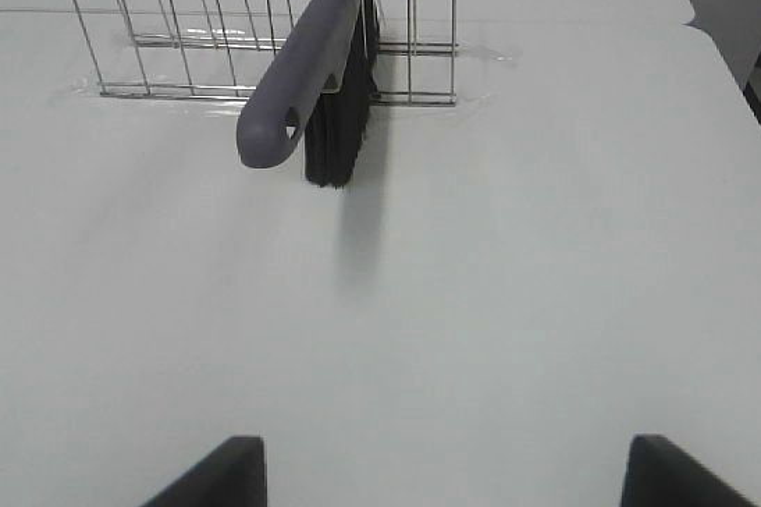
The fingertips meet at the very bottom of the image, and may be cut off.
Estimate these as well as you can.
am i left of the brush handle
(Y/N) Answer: N
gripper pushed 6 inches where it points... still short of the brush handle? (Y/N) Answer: Y
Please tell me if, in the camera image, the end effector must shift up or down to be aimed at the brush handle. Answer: Up
